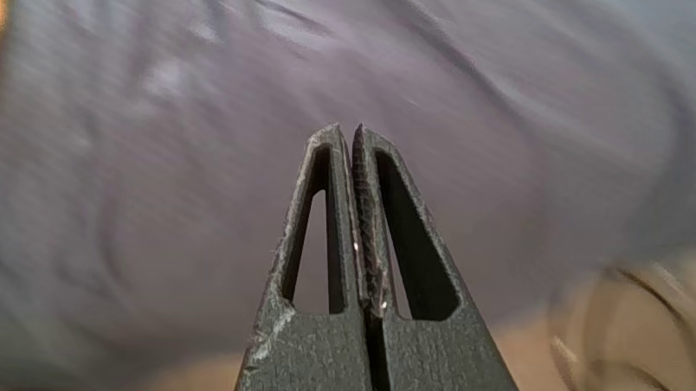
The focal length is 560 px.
**Question:** Give me the range from the camera to the surface at (257, 7). In cm, please. Tell me briefly.
**Answer:** It's 32.2 cm away.

**Question:** What's the distance from my viewpoint to the surface at (103, 285) in cm? Tell me briefly.
**Answer:** Looks like 29.6 cm.

**Question:** Please compare the surface at (577, 378) and the surface at (548, 176) and say which is nearer to the camera. Tell me briefly.
**Answer:** The surface at (548, 176), by the look of it.

**Question:** Looking at this photo, what's the depth of the surface at (173, 237) in cm? Tell me briefly.
**Answer:** Estimated at 29.5 cm.

**Question:** Depth reading at the surface at (312, 332) in cm? Tell me briefly.
**Answer:** It's 8.2 cm away.

**Question:** Please report the distance between the lens and the surface at (284, 21). In cm, please. Tell me briefly.
**Answer:** About 32.0 cm from the camera.

